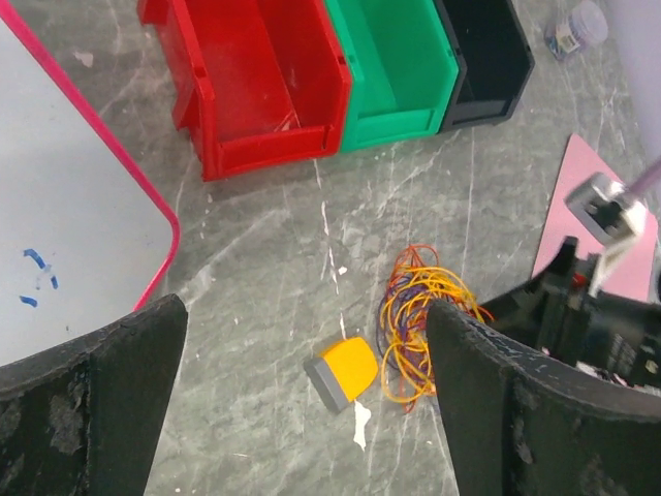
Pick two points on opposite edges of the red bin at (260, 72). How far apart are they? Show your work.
Physical size ≈ 12.6 cm
Edges: (176, 90), (342, 54)
Size in the image = √((342 − 176)² + (90 − 54)²) = 170 px
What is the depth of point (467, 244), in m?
0.47
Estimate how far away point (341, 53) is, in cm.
33.9
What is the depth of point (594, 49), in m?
0.69
